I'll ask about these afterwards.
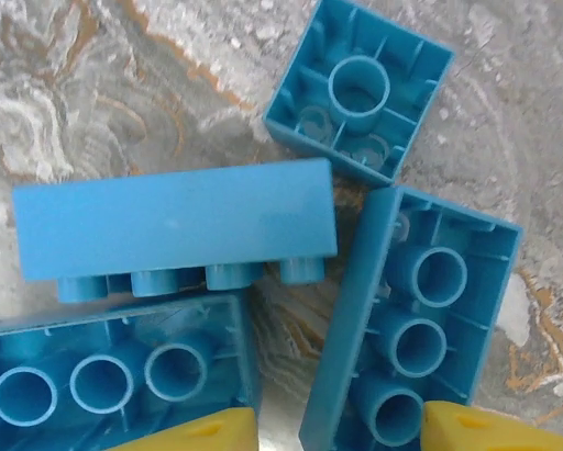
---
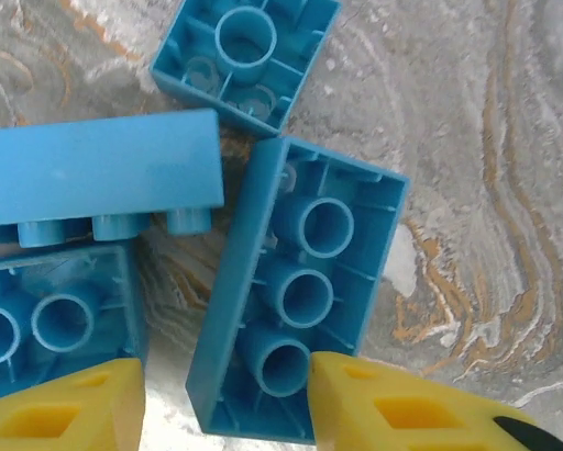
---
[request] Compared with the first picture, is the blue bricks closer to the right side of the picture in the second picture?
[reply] No.
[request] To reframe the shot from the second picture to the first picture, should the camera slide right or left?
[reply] Left.
